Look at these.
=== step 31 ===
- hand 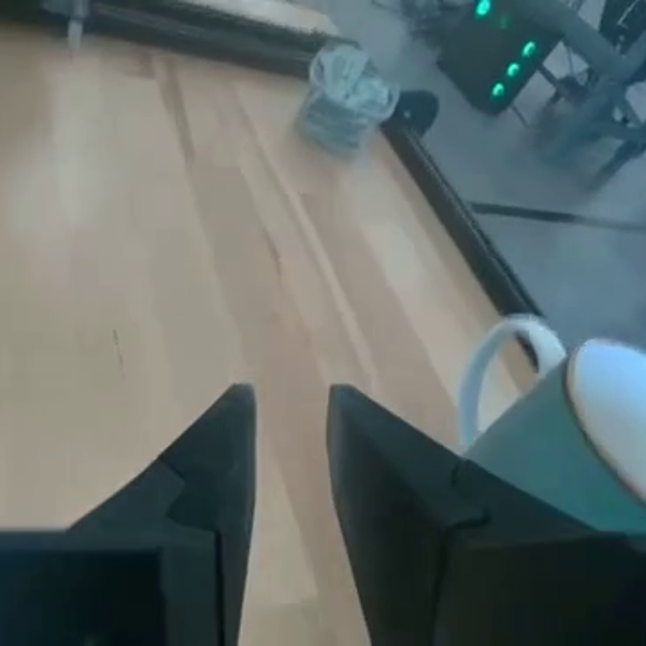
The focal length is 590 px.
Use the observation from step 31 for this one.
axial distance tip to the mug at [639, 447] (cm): 10
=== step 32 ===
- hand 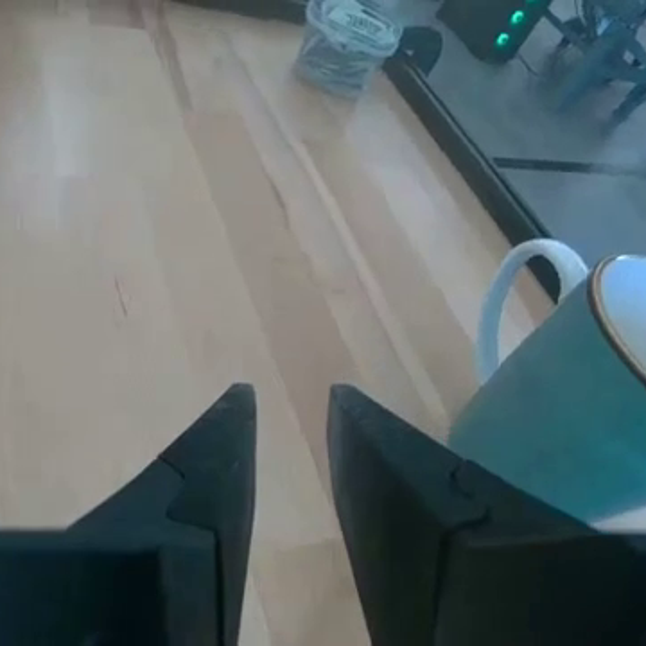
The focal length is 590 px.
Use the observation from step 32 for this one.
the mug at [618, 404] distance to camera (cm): 22
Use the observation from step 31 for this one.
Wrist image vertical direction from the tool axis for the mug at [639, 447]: down
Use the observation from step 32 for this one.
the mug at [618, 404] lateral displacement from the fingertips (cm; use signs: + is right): 13
